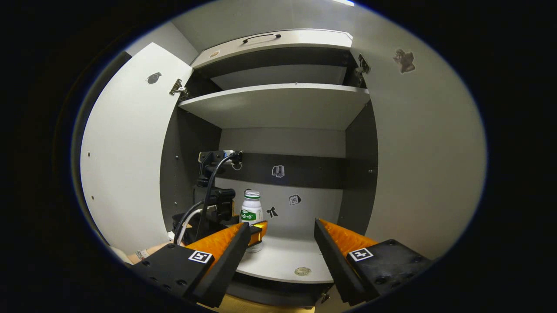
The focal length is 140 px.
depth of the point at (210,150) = 484 millimetres.
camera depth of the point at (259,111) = 363 millimetres.
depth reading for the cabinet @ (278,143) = 474 millimetres.
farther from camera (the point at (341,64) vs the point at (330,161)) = The point at (330,161).
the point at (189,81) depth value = 295 millimetres.
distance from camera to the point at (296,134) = 466 millimetres.
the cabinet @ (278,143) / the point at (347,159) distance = 239 millimetres.
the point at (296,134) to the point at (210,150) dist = 330 millimetres.
